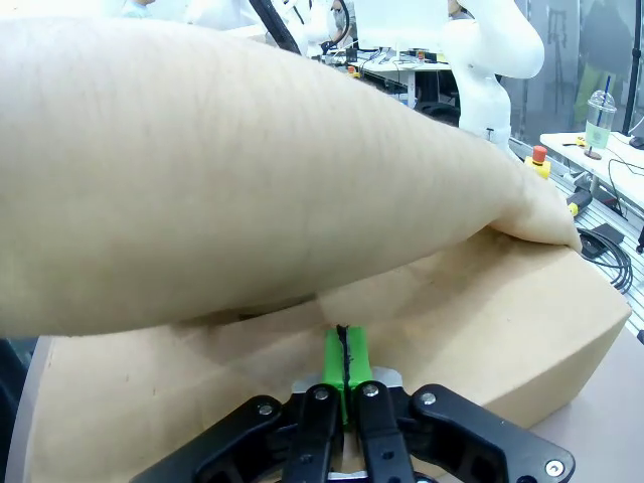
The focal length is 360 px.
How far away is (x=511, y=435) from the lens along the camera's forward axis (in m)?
0.081

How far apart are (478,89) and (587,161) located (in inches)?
17.09

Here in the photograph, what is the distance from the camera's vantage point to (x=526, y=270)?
0.676 feet

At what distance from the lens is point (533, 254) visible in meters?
0.216

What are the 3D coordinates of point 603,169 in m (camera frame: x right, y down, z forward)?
(0.714, -0.225, 0.727)

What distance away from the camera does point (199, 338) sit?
18.7 centimetres

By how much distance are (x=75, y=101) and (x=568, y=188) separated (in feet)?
3.279

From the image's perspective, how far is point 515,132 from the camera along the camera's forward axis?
2.970m

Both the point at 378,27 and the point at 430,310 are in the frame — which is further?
the point at 378,27

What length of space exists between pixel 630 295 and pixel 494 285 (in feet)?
1.714

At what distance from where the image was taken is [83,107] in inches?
2.53

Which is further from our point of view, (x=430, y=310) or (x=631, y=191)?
(x=631, y=191)

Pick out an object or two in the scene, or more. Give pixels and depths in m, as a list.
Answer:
- box wall (484,321): 0.180 m

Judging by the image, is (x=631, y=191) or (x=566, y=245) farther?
(x=631, y=191)

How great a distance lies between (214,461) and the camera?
0.084 meters

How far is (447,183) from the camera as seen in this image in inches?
5.43

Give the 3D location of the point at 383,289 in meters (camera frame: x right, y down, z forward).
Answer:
(0.033, 0.019, 0.206)

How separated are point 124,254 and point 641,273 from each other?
0.800 m
